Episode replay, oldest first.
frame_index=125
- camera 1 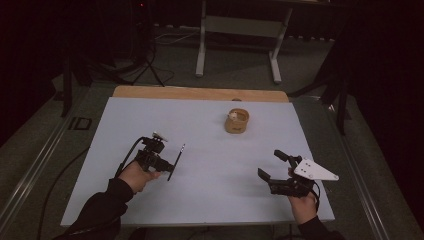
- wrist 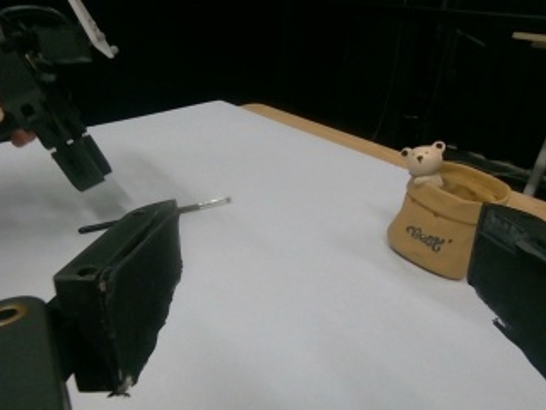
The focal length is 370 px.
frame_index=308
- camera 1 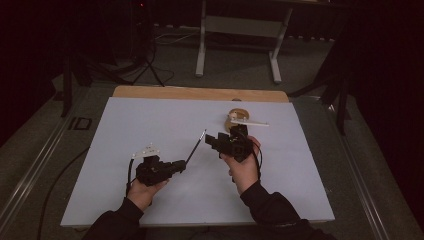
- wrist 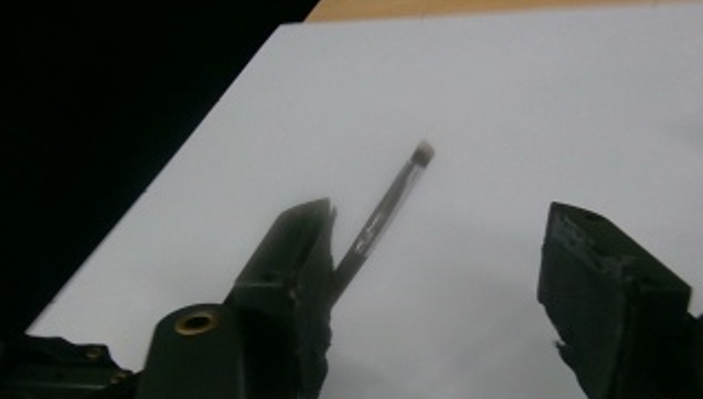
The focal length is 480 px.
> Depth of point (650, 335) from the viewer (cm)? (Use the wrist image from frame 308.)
6.8 cm
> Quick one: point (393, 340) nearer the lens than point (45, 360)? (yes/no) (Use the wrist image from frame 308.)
No
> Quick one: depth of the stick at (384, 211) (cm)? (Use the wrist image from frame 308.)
33.2 cm
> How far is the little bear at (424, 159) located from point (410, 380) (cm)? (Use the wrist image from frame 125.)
15.9 cm
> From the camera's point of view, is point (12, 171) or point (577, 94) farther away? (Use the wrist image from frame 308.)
Point (12, 171)
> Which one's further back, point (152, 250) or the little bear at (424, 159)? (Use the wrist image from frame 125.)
The little bear at (424, 159)
